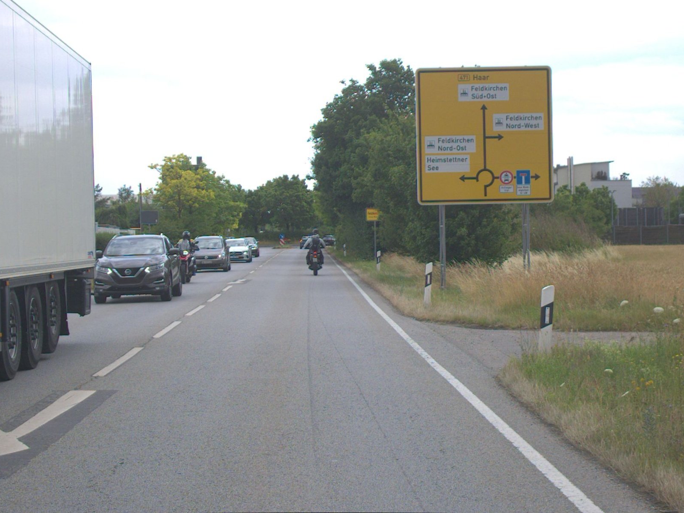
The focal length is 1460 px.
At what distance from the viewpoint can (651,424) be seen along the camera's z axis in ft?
35.0

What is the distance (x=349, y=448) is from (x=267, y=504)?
221cm

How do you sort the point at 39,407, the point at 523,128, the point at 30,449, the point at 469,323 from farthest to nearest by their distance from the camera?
the point at 523,128
the point at 469,323
the point at 39,407
the point at 30,449

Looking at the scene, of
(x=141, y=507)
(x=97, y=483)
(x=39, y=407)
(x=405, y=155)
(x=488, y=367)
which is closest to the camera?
(x=141, y=507)

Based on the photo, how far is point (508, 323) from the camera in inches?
1009

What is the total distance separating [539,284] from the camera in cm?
2700

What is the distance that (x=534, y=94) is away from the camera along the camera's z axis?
37763 millimetres

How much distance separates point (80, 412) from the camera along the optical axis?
12456mm

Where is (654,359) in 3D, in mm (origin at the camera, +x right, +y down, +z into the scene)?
(3235, 1063, 15217)

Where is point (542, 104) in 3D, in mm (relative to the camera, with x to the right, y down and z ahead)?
(5154, -3896, 37768)

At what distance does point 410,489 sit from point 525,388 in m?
5.57

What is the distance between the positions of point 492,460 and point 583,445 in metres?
0.95

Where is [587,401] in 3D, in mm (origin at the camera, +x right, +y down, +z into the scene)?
(2021, 1185, 12123)

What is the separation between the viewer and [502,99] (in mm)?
37783

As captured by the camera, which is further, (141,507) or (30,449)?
(30,449)

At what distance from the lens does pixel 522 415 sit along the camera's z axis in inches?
484

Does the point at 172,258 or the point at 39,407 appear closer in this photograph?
the point at 39,407

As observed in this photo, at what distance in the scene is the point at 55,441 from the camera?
10756 mm

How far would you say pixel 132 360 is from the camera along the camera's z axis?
17.4 metres

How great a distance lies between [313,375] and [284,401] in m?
2.41

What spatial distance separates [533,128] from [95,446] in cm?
2856

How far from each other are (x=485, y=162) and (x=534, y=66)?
2.75 meters

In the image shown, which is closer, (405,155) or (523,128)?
(523,128)
